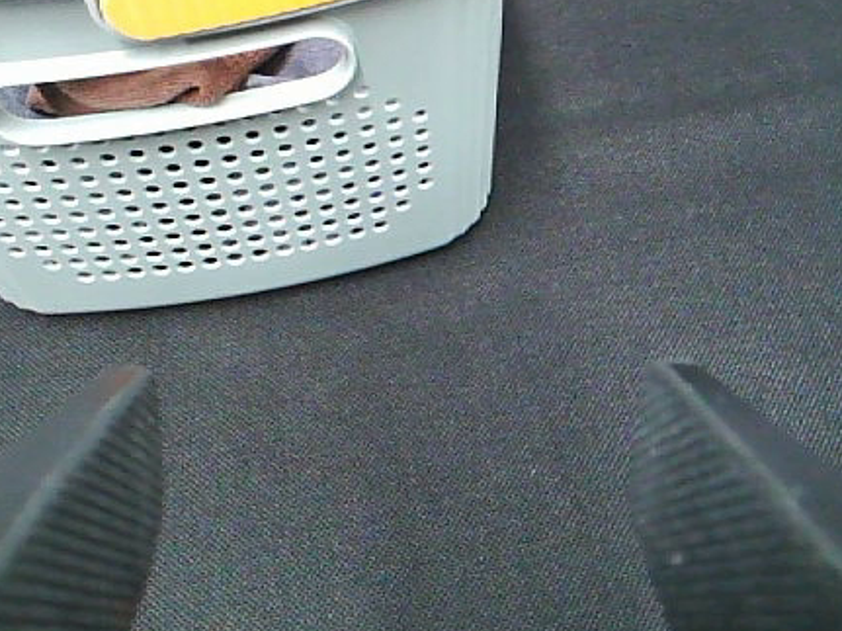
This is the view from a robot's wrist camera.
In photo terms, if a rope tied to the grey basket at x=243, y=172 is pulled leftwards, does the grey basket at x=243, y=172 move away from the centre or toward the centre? away from the centre
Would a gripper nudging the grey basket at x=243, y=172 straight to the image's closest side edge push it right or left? left
